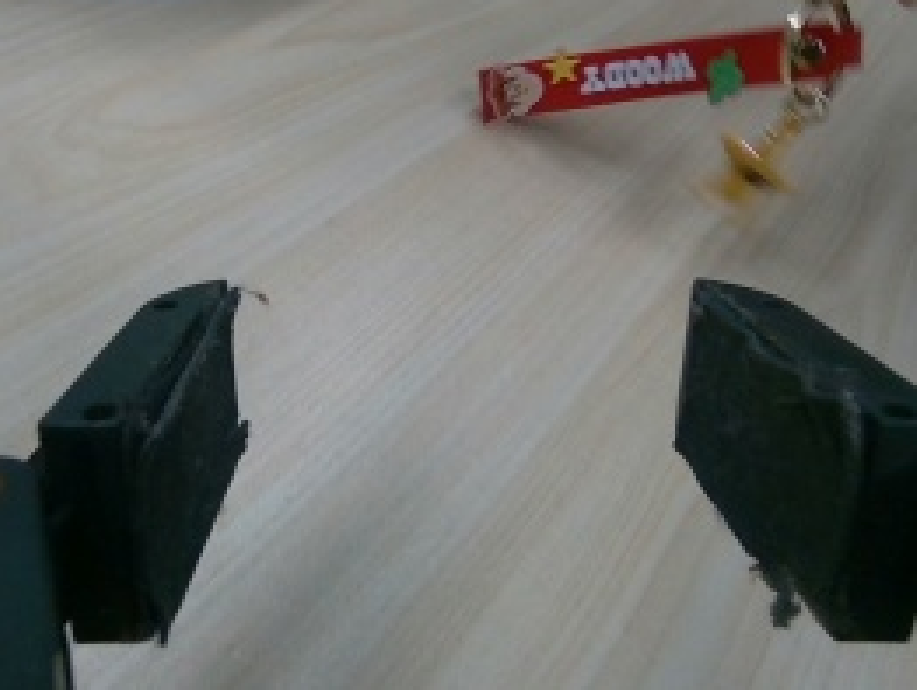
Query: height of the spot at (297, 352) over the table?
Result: 0 mm
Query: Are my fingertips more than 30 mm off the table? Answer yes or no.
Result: yes
